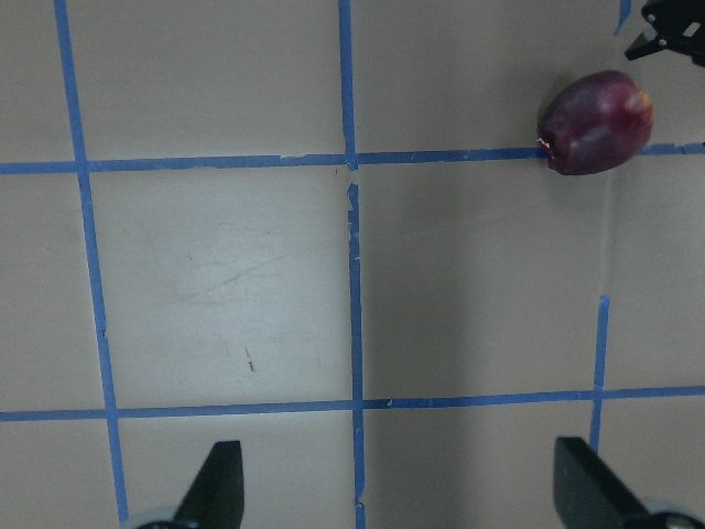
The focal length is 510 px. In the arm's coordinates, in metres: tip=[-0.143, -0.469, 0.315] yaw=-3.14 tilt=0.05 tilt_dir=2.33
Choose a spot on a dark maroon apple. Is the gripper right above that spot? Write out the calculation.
Dark maroon apple: at (596, 123)
Going straight down, the gripper lands at: (358, 276)
Error right in the image ≈ 0.188 m
Error up in the image ≈ 0.128 m
Image right, in the arm's axes = (cos(yaw), sin(yaw)) = (cos(-3.14), sin(-3.14)) = (-1.000, -0.002)
Image up, in the arm's axes = (-sin(yaw), cos(yaw)) = (0.002, -1.000)
Move = error right × image right + error up × image up = 0.188 × (-1.000, -0.002) + 0.128 × (0.002, -1.000) = (-0.188, -0.128) m
Goal = tip + move = (-0.143, -0.469) + (-0.188, -0.128) = (-0.331, -0.597) m
Distance to move = √((-0.188)² + (-0.128)²) = 0.227 m
Lined up (within 0.02 m)? 0.227 ≥ 0.02, so no
